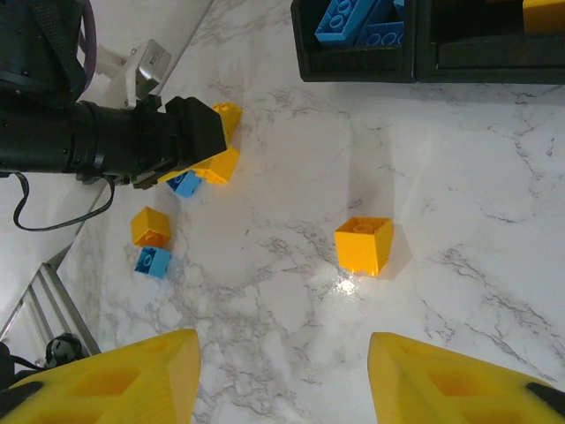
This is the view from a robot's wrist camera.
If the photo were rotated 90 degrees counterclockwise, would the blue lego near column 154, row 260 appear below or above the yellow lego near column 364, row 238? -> below
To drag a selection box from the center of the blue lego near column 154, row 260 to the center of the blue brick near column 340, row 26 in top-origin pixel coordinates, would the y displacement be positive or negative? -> negative
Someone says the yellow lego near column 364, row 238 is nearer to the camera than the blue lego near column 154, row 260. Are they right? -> yes
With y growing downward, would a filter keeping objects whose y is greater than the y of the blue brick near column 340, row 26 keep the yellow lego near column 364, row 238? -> yes
